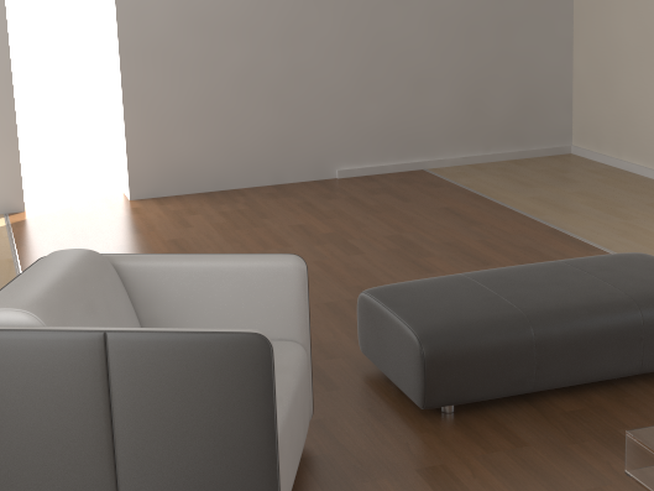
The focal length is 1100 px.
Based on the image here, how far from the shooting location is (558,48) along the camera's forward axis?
8.20 metres

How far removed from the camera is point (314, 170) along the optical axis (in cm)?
781

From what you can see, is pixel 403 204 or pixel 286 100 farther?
pixel 286 100

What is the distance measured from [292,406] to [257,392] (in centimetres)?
33

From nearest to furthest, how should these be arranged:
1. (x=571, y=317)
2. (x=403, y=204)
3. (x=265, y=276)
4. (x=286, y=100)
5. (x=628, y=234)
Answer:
1. (x=265, y=276)
2. (x=571, y=317)
3. (x=628, y=234)
4. (x=403, y=204)
5. (x=286, y=100)

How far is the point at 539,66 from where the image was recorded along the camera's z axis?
26.9ft

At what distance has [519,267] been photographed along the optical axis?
14.7ft

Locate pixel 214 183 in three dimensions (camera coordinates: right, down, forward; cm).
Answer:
(-78, -43, 759)

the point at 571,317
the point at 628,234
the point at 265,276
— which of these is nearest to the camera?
the point at 265,276

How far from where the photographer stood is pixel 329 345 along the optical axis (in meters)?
4.67

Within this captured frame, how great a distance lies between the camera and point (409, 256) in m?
5.91

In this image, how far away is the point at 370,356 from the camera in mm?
4316

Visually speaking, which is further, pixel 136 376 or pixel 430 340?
pixel 430 340

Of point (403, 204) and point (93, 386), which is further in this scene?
point (403, 204)

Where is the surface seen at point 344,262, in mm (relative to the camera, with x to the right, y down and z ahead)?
(90, 89, 5835)

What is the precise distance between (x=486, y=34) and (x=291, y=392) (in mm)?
5226

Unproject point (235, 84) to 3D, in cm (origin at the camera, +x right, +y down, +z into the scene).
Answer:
(-63, -110, 746)

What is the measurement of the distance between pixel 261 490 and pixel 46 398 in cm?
65

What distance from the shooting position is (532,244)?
19.9 ft

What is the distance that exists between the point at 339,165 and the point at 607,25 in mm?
2130

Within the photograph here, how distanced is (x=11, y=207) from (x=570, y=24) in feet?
14.0

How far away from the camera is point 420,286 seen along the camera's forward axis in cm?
429

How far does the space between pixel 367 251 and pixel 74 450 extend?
3.13 meters
